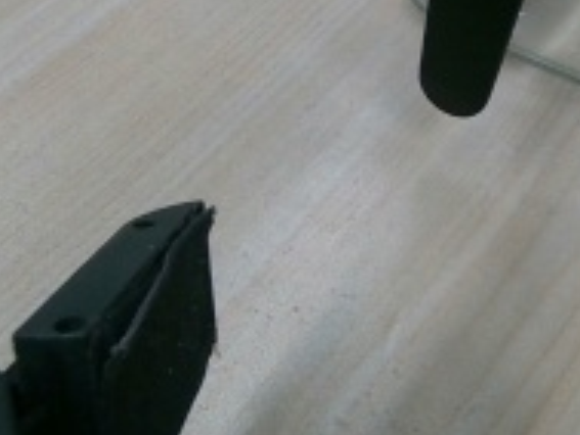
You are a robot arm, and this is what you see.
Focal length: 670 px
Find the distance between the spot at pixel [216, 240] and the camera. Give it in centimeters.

The depth is 14.7 cm.

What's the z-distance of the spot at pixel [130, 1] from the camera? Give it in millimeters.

Depth: 184 mm.

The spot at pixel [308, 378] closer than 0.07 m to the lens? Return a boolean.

False

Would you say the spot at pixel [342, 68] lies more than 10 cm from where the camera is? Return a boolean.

True

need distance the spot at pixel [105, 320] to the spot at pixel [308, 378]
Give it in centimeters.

Approximately 6.7 cm.

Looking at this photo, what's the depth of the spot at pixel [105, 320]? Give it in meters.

Looks like 0.071 m.

